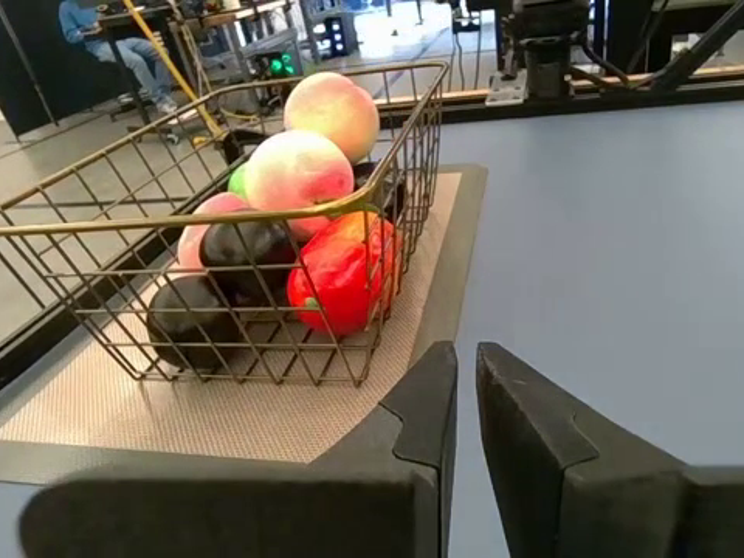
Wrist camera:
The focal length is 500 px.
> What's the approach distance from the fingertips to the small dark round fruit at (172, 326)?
0.182 m
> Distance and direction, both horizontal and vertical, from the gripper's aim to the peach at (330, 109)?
0.081 m to the left / 0.051 m up
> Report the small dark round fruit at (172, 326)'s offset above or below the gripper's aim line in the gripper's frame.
0.073 m down
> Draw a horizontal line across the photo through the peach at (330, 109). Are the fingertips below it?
yes
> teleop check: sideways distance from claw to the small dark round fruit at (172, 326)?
0.162 m to the left
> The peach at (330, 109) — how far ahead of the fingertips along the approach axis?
0.318 m
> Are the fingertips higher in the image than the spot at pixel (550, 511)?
yes
